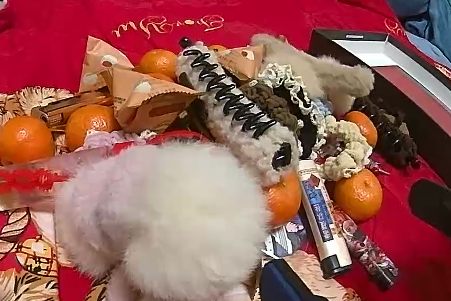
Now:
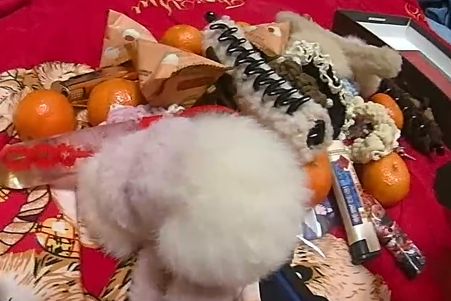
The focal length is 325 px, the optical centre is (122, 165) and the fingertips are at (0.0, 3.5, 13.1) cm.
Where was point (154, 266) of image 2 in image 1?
[124, 284]
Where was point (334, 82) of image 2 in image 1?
[305, 104]
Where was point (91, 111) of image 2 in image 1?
[68, 136]
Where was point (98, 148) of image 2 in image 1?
[72, 173]
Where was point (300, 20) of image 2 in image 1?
[274, 42]
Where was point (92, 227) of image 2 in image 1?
[68, 247]
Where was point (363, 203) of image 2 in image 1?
[334, 220]
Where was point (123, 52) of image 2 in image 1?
[100, 78]
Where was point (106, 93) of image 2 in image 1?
[82, 119]
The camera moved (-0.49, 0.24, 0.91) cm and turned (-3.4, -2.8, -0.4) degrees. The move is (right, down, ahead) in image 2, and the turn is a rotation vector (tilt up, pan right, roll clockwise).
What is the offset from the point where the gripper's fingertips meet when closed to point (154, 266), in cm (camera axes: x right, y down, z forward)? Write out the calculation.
In image 1: (124, 284)
Lens distortion: small
With the camera's turn undone = (124, 284) rotated by (3.4, 2.8, 0.4) degrees = (139, 263)
Disparity in x = 139 - 154 = -15 px
Pixels from centre = 139 - 122 = 17 px
Depth = (focal length · move right - pixels from centre · move ahead) / disparity = (325 · (-0.49) - 17 · 0.91) / (-15) = (-159.25 - 15.47) / (-15) = -174.72 / (-15) = 11.6 cm
Right of the camera = (x - centre x) · depth / focal length = (154 - 122) · 11.6 / 325 = 1.1 cm
Down from the camera = (y - centre y) · depth / focal length = (266 - 165) · 11.6 / 325 = 3.6 cm
From the fingertips = (right, down, depth) - fingertips = (1.1, 3.6, 11.6) - (0.0, 3.5, 13.1) = (1.1, 0.1, -1.5) cm
Between the fingers? yes
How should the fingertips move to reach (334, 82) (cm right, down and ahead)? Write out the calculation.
In image 1: (305, 104)
Lens distortion: too large to triangulate
Depth by eye ≈ 17.1 cm
Right of the camera ≈ 13.6 cm
Down from the camera ≈ -5.3 cm
From the fingertips = (right, down, depth) - fingertips = (13.6, -5.3, 17.1) - (0.0, 3.5, 13.1) = (13.6, -8.8, 4.0) cm
Between the fingers? no
